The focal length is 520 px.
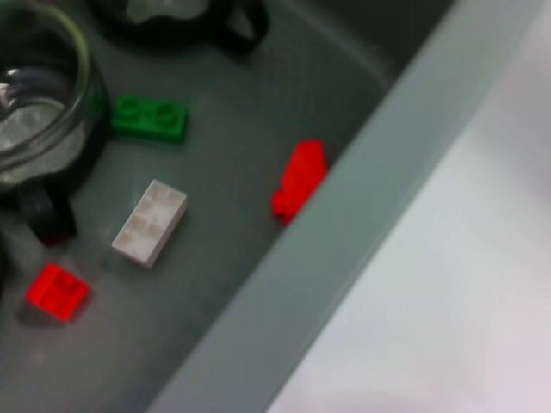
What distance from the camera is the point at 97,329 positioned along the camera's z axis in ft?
0.681

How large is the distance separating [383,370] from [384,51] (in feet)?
0.481

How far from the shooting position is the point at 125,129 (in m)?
0.232

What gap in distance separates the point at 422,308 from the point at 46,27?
19.3 centimetres

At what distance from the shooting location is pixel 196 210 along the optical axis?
0.743 ft

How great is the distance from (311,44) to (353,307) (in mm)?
130

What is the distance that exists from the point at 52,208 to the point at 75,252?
0.038 m

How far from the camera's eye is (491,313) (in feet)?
0.718

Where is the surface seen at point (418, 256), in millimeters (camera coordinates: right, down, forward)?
(64, 20, 226)

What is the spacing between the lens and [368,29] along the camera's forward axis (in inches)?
9.90

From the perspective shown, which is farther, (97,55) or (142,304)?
(97,55)

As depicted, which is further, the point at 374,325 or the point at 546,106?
the point at 546,106

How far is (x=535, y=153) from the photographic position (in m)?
0.246

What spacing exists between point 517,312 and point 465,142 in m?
0.080

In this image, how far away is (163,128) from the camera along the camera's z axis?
0.758 ft

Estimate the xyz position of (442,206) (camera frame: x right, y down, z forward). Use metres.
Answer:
(0.077, -0.001, 0.235)

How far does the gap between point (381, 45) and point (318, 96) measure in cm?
3.9

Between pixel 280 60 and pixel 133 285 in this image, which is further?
pixel 280 60

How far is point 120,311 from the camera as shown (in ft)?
0.689

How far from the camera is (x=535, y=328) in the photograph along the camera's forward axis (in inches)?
8.55

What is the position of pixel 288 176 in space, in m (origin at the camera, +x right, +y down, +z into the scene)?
(0.008, -0.014, 0.221)
